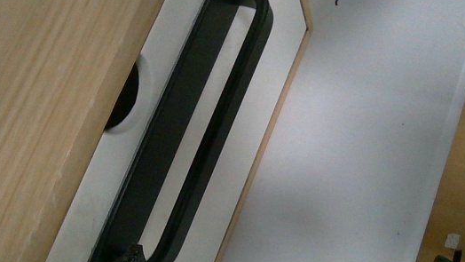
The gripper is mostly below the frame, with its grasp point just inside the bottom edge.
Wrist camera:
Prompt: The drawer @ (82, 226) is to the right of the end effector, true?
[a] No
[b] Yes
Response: a

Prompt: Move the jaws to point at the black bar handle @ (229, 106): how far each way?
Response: 19 millimetres left, 10 millimetres up.

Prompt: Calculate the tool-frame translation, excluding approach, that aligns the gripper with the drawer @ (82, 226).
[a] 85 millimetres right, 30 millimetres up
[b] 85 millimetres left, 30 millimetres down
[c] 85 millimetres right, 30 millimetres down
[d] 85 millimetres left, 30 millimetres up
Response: b

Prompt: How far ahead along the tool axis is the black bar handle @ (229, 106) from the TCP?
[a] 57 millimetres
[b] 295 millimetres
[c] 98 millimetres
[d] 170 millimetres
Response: c

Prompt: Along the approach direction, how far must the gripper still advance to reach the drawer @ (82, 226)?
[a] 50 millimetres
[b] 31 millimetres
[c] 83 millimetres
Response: a

